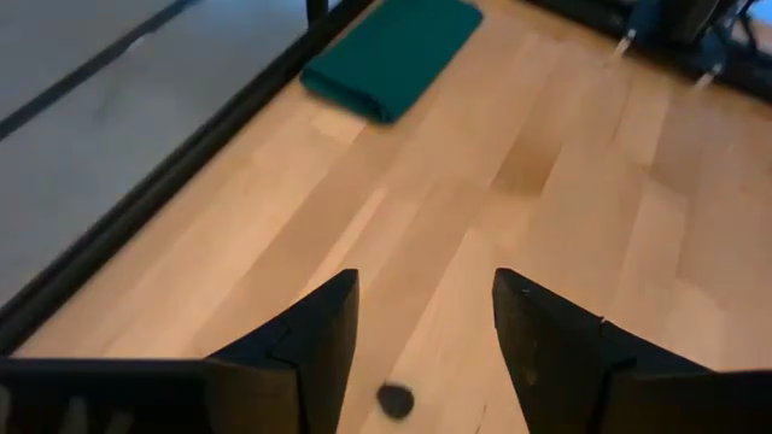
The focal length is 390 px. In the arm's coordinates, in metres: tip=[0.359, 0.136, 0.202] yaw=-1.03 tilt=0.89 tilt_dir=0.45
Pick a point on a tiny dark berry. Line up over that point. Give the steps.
Tiny dark berry: at (395, 399)
Where the gripper would land: (374, 389)
Error right in the image ~ 0.016 m
Error up in the image ~ -0.006 m
Image right, in the arm's axes = (cos(yaw), sin(yaw)) = (cos(-1.03), sin(-1.03)) = (0.515, -0.857)
Image up, in the arm's axes = (-sin(yaw), cos(yaw)) = (0.857, 0.515)
Move = error right * image right + error up * image up = 0.016 * (0.515, -0.857) + (-0.006) * (0.857, 0.515) = (0.003, -0.017) m
Target = tip + move = (0.359, 0.136) + (0.003, -0.017) = (0.362, 0.119) m
Distance to move = sqrt(0.003**2 + (-0.017)**2) = 0.017 m
Lined up already (within 0.02 m)? 0.017 < 0.02, so yes
